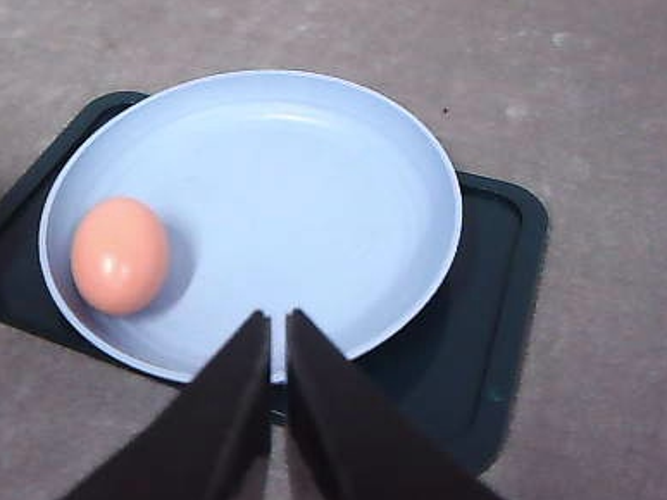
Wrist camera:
Would shoving the smooth pinkish-brown egg at 121,254 leftward bring it closer to the middle of the picture?
Answer:
no
If the image were mirrored left to right before planning, on which side, right or left, would the smooth pinkish-brown egg at 121,254 appear?
Answer:
right
